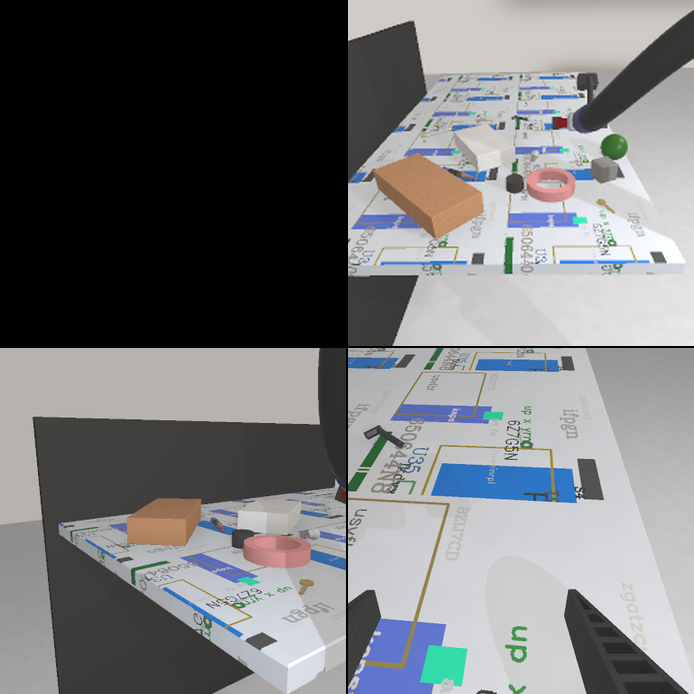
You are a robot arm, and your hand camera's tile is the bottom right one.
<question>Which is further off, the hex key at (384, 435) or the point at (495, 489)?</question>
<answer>That's the hex key at (384, 435).</answer>
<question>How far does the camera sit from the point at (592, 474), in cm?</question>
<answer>27.3 cm, roughly.</answer>
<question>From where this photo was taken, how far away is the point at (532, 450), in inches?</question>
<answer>It's roughly 11.6 in from the lens.</answer>
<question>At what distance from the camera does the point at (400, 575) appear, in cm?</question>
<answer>The depth is 19.0 cm.</answer>
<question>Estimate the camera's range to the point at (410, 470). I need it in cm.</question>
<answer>Approximately 26.6 cm.</answer>
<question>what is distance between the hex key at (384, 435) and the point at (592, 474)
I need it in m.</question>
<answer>Just about 0.254 m.</answer>
